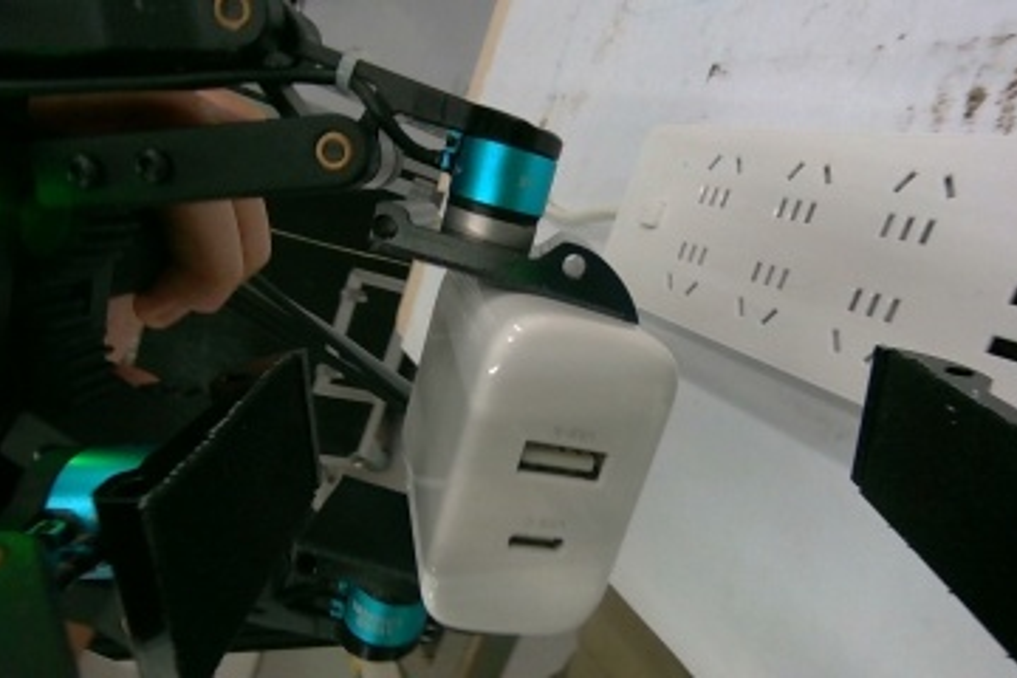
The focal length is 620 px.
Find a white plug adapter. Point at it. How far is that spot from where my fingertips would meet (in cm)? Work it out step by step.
Where the fingertips would meet: pixel (567, 374), depth ≈ 11.2 cm
White plug adapter: pixel (546, 379), depth ≈ 6.7 cm
Ahead = object depth - fingertip depth = 6.7 - 11.2 = -4.5 cm
Right of the fingertips ≈ -0.6 cm
Down from the fingertips ≈ -0.2 cm
Distance = sqrt(ahead^2 + right^2 + down^2) = sqrt((-4.5)^2 + (-0.6)^2 + (-0.2)^2) = 4.5 cm
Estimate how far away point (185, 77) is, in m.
0.075
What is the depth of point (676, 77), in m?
0.339
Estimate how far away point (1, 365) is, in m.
0.083
